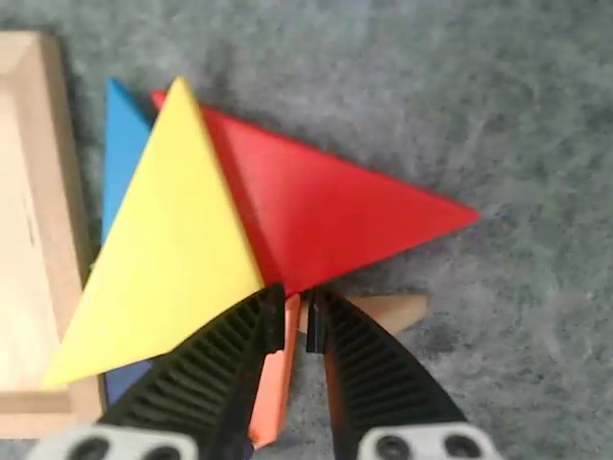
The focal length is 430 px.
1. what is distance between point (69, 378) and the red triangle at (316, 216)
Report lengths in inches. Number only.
3.5
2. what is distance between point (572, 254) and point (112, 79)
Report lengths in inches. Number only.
5.6
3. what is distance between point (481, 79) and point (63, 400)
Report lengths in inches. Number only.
6.3
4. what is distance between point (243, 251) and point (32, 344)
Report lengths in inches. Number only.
3.0
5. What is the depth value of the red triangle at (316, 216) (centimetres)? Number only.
12.5
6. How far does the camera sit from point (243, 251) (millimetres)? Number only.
123
